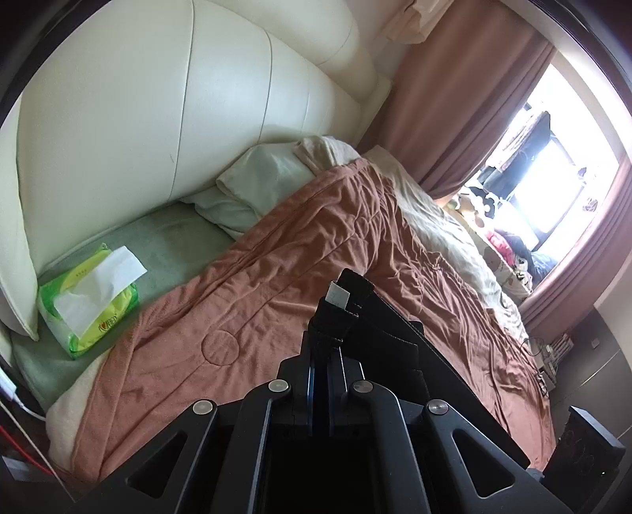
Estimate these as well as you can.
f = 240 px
So how much further back is the point at (521, 301) than the point at (488, 150), then (inches)? Just the number.
Answer: 16.5
Please identify which of the point at (460, 236) and the point at (359, 176) is nearest the camera.
Answer: point at (359, 176)
Quick one: depth of the point at (409, 110) (inches)? Just the number.
Answer: 44.3
How far away from the viewer does the point at (309, 216) sit (inches)? Just the number.
Answer: 17.3
